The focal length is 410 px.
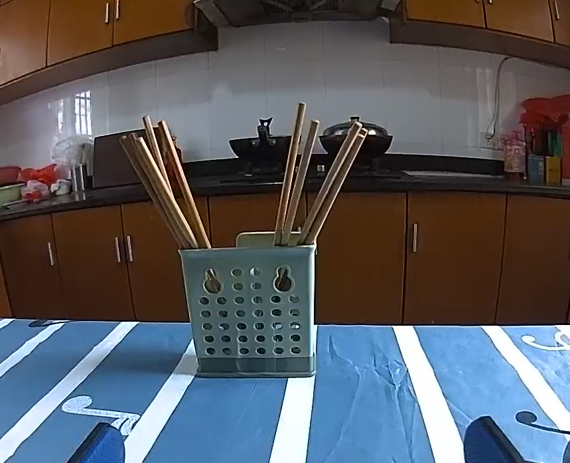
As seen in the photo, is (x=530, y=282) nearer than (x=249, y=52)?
Yes

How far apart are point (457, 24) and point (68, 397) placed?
6.132 ft

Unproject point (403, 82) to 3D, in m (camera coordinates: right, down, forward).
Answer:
(0.583, -0.775, 1.935)

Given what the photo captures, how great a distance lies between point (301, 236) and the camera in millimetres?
380

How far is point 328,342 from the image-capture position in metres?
0.489

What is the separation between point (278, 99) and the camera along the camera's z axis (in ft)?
6.604

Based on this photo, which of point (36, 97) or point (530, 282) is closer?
point (530, 282)

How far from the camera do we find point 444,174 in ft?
6.491

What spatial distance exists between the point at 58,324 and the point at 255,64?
175.5 cm

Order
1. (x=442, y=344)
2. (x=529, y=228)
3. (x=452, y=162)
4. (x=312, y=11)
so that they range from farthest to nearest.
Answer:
1. (x=452, y=162)
2. (x=312, y=11)
3. (x=529, y=228)
4. (x=442, y=344)

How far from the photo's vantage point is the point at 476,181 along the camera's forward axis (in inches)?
59.99

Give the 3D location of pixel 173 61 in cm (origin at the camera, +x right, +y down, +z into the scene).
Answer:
(-59.2, -93.7, 203.0)

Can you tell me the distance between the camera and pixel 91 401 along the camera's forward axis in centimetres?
36.1

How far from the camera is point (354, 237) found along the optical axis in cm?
152.4

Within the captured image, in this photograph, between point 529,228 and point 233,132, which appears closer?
point 529,228

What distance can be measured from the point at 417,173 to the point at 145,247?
4.183ft

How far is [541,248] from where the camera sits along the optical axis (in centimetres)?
144.7

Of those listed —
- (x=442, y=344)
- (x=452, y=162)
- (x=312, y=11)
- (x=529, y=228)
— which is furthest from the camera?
(x=452, y=162)

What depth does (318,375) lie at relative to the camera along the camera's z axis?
0.412m

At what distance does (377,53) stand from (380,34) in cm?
11.4

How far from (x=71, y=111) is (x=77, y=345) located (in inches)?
82.62

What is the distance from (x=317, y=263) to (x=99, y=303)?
0.970 meters

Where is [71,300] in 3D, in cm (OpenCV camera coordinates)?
(-98.0, 28.2, 168.5)
